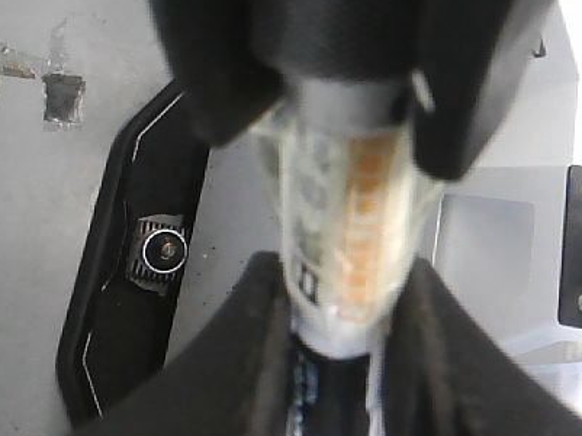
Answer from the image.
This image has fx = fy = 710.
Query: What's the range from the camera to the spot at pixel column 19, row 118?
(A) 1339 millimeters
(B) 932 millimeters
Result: B
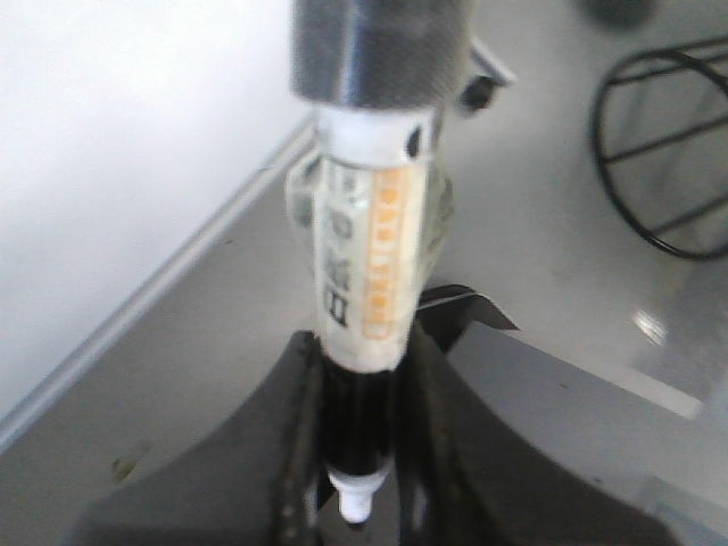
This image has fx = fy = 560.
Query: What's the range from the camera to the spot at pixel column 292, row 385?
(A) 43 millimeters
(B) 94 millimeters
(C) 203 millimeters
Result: B
